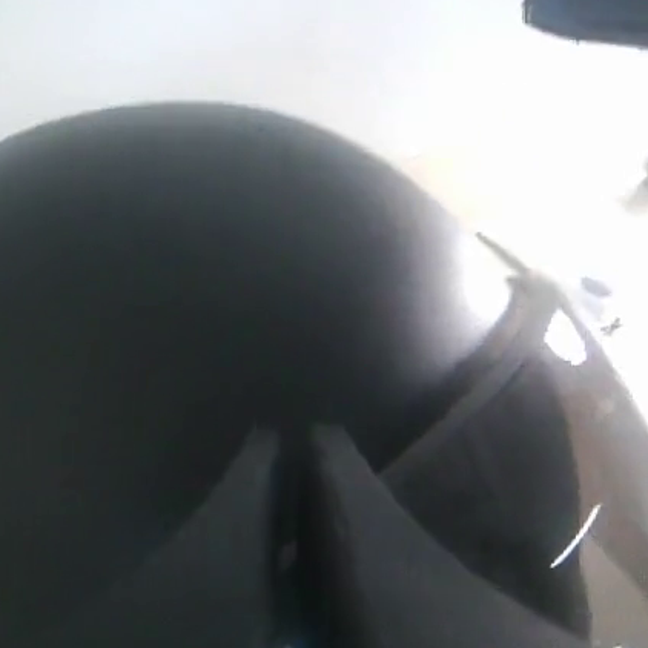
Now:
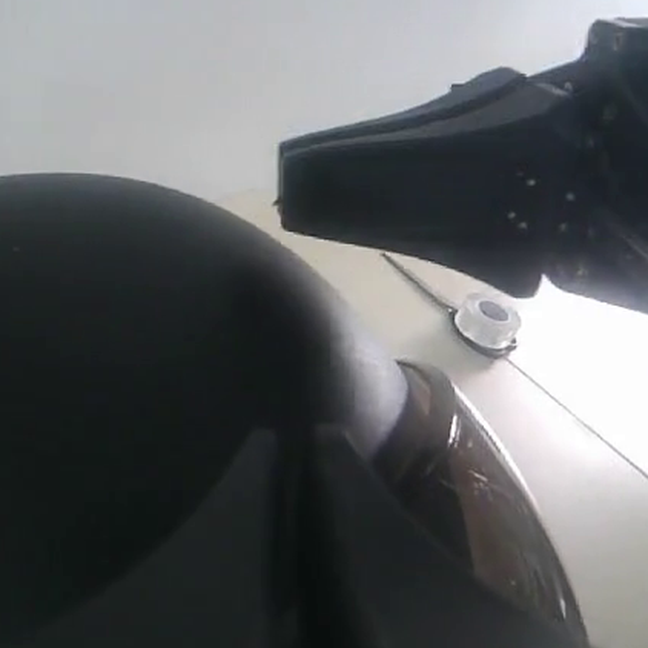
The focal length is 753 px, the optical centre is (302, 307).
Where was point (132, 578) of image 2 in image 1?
on the gripper
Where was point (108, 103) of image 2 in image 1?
[204, 90]
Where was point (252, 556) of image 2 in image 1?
on the gripper
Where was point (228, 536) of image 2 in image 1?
on the gripper
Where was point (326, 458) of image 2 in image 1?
on the gripper
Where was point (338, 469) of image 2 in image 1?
on the gripper
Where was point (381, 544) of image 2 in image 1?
on the gripper
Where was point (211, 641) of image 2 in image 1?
on the gripper
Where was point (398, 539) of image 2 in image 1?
on the gripper
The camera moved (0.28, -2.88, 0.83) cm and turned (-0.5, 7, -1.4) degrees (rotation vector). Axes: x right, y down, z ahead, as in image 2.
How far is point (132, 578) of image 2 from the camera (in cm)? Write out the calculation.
In image 1: it moves with the camera, so can't triangulate
Depth by eye ~ 7.1 cm
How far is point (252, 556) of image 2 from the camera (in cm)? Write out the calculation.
In image 1: it moves with the camera, so can't triangulate
Depth by eye ~ 7.7 cm
